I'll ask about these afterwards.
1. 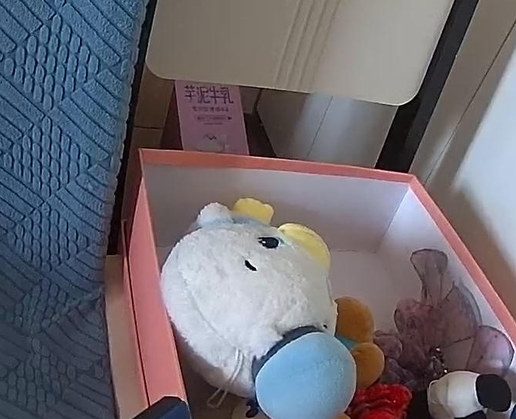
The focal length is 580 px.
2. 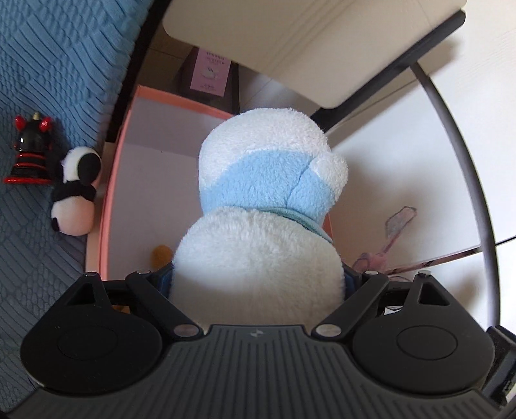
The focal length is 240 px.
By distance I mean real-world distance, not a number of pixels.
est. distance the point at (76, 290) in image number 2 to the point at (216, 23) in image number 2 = 10 inches
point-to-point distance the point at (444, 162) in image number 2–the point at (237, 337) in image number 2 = 15 inches
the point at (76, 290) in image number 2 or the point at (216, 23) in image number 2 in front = the point at (76, 290) in image number 2
